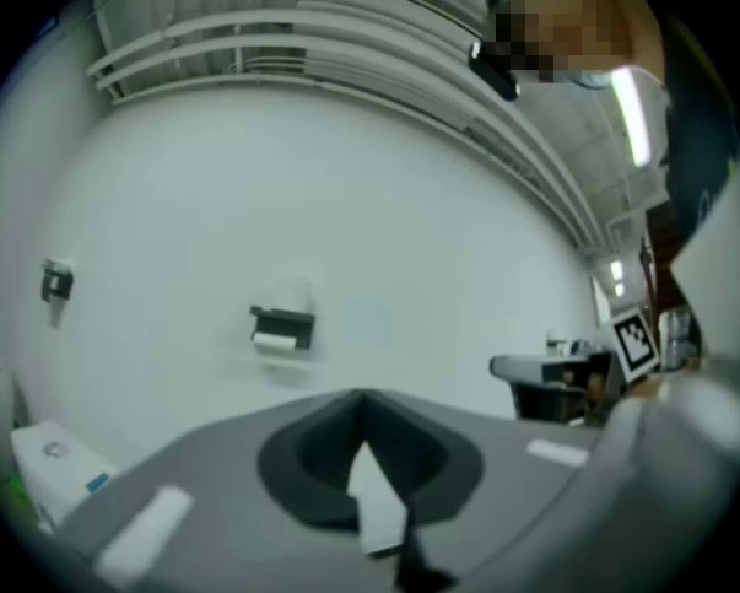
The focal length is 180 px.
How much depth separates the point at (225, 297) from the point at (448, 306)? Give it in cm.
32.3 cm
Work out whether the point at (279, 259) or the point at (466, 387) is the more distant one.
The point at (466, 387)
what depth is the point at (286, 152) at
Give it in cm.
68.2 cm
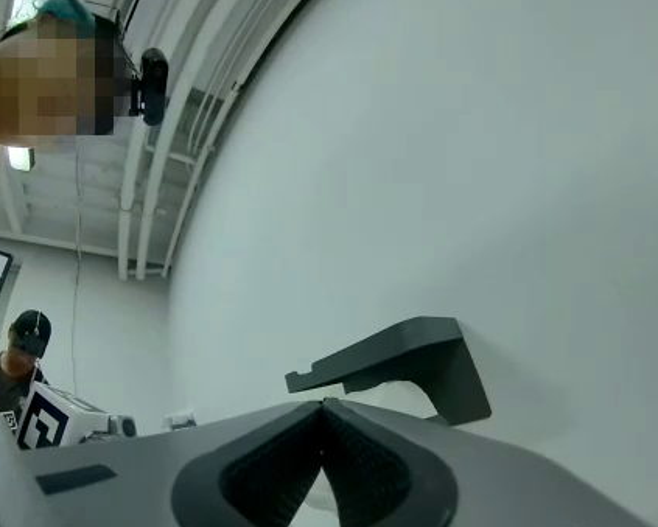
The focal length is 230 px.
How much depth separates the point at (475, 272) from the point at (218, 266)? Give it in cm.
65.1 cm
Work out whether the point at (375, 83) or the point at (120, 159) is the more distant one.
The point at (120, 159)
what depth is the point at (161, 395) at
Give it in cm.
135.2 cm
